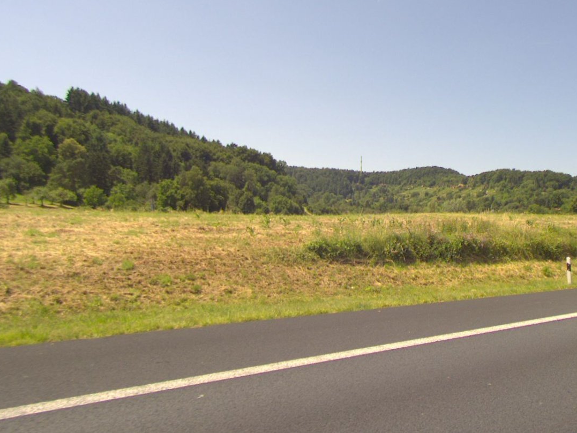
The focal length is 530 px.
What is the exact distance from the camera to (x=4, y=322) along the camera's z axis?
32.7 feet

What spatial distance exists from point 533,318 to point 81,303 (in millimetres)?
9301

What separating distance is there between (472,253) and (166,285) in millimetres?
13324

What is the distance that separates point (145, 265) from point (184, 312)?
3619 millimetres

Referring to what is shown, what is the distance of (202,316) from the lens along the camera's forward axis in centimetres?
1012

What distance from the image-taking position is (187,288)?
43.7 feet

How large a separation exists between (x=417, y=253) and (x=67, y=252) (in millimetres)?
11731

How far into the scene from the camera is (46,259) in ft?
43.5

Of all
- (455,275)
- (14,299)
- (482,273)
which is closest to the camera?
(14,299)

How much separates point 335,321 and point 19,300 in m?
6.47

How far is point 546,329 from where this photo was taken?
27.9 ft

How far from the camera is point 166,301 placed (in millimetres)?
12471

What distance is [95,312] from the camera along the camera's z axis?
35.5 ft

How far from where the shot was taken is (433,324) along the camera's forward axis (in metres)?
9.13

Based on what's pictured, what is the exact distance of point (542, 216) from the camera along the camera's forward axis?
38023 millimetres

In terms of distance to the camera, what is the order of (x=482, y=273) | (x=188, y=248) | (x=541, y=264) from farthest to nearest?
(x=541, y=264) → (x=482, y=273) → (x=188, y=248)

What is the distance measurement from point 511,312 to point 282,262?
7.35 m

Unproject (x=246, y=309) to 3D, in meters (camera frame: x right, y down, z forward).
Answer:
(-0.87, 1.89, 11.29)

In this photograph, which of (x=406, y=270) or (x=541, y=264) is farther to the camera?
(x=541, y=264)

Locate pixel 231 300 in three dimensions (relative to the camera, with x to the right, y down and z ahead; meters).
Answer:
(-1.37, 1.97, 13.07)

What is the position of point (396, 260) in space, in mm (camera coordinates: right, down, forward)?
(3876, 1520, 18691)

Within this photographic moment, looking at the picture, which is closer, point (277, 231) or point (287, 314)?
point (287, 314)

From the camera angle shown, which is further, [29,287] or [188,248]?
[188,248]
